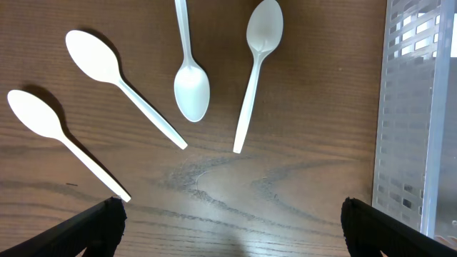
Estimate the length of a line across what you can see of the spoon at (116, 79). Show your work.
True span: about 17.2 cm
Endpoints: (69, 32), (184, 147)
Apparent span = sqrt((184 - 69)^2 + (147 - 32)^2) = 163 px
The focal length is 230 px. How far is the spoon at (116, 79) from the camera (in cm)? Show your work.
Distance = focal length * true span / apparent span = 230 * 17.2 / 163 = 24.3 cm
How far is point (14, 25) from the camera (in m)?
0.254
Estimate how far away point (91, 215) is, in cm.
7.5
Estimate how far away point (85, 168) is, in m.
0.262
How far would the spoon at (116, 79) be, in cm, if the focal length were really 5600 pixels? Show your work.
Distance = focal length * true span / apparent span = 5600 * 17.2 / 163 = 590.9 cm
